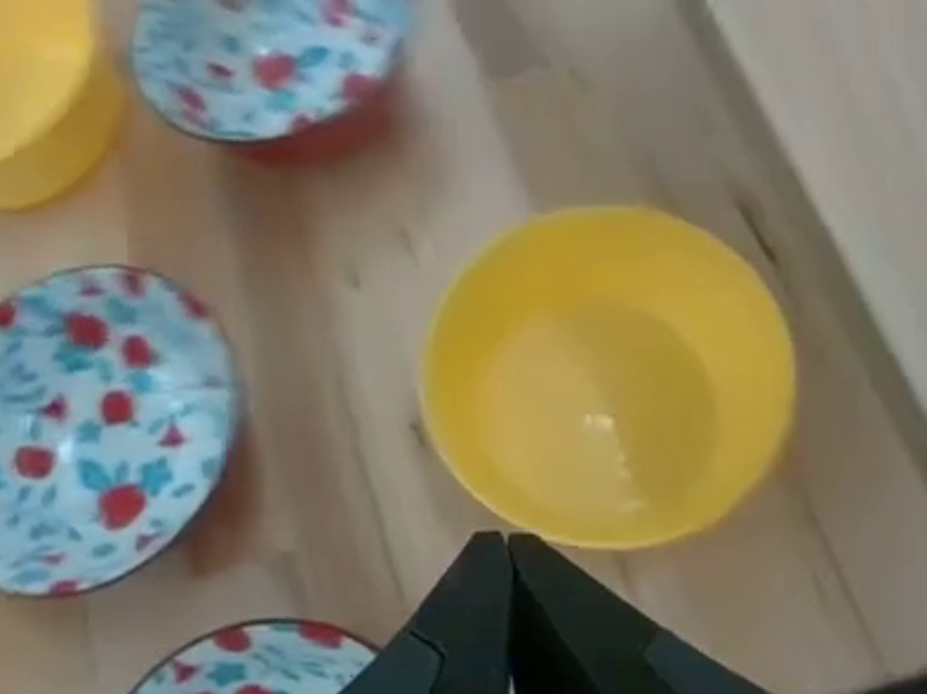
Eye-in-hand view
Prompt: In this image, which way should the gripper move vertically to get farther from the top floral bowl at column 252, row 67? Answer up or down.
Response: down

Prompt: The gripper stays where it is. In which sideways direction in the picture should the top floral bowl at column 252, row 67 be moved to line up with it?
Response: right

